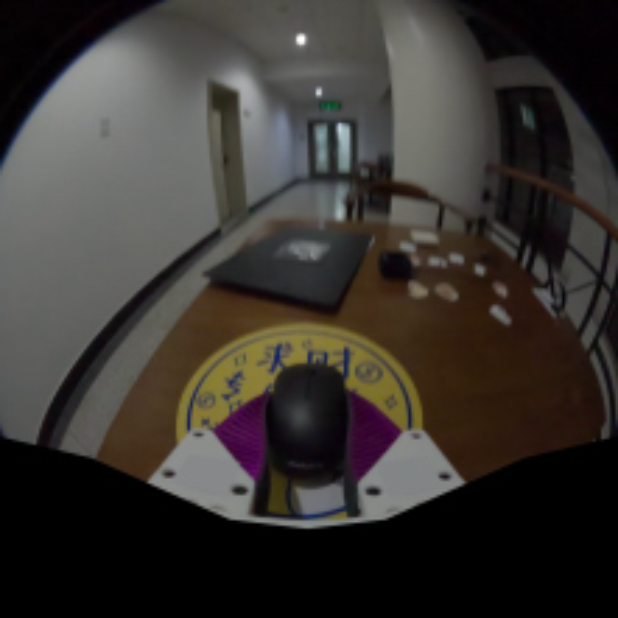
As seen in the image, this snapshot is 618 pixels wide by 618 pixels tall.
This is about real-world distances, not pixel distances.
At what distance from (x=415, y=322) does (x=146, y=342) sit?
152.5 cm

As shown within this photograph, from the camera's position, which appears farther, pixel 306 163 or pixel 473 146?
pixel 306 163

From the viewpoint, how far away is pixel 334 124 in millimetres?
5042

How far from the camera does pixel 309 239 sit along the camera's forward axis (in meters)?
0.51

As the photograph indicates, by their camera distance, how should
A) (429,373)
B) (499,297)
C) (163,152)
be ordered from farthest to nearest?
1. (163,152)
2. (499,297)
3. (429,373)

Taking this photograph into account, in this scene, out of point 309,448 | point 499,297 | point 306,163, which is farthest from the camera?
point 306,163

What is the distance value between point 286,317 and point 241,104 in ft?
12.55

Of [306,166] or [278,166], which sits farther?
[306,166]

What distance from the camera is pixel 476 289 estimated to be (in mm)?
356

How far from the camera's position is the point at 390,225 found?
628 millimetres

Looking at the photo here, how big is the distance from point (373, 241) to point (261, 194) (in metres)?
4.01

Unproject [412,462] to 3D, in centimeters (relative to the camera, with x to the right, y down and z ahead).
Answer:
(4.1, 6.1, 7.6)

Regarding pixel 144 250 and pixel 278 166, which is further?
pixel 278 166

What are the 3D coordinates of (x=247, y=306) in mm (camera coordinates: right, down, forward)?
(-84, -4, 330)

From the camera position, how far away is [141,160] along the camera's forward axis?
1.25 meters

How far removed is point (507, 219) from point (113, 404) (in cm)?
509.0

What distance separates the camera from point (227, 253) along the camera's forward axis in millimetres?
2315

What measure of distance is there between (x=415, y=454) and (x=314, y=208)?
396.8 centimetres

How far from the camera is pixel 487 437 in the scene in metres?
0.15

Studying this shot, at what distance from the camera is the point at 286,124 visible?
4.55 m

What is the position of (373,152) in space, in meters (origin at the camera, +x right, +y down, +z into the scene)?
(1.651, -3.999, 5.169)

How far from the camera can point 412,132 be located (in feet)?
3.87

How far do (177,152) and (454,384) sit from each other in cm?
247.7
